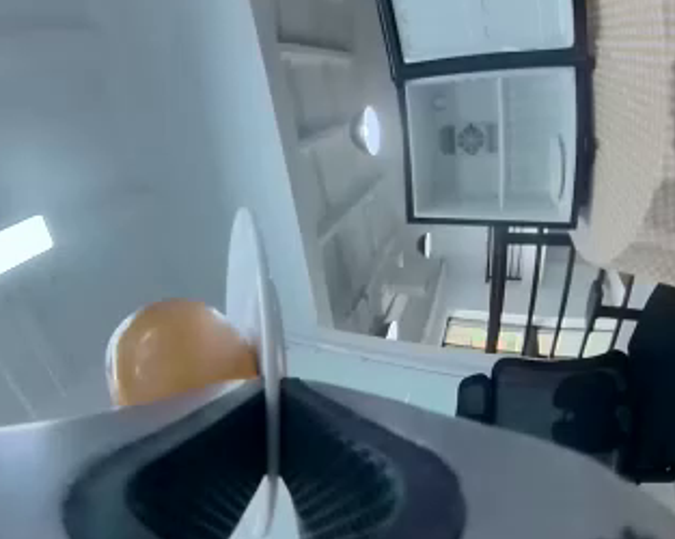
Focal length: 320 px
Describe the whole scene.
The view is turned sideways in an indoor room with pale walls, lit ceiling lamps and dark-framed glass panels. A thin white item stands at the dark gripper in the foreground, with a rounded orange object beside it. Black chairs and a railing are visible at the right.
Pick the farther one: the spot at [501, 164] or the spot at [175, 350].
the spot at [501, 164]
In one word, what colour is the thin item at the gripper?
White
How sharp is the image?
Somewhat blurry and low resolution
